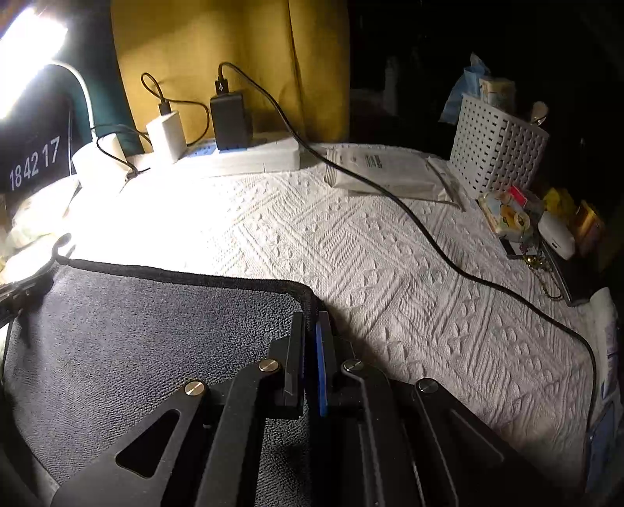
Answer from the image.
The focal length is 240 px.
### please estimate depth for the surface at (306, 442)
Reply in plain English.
The z-distance from the camera to the surface at (306, 442) is 0.084 m.

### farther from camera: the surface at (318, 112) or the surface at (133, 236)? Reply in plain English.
Between the surface at (318, 112) and the surface at (133, 236), the object deeper in the scene is the surface at (318, 112).

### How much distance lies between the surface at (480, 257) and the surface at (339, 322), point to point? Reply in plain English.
The direct distance between the surface at (480, 257) and the surface at (339, 322) works out to 0.131 m.

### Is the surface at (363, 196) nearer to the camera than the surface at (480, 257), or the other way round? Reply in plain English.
Of the surface at (480, 257) and the surface at (363, 196), the camera is closer to the surface at (480, 257).

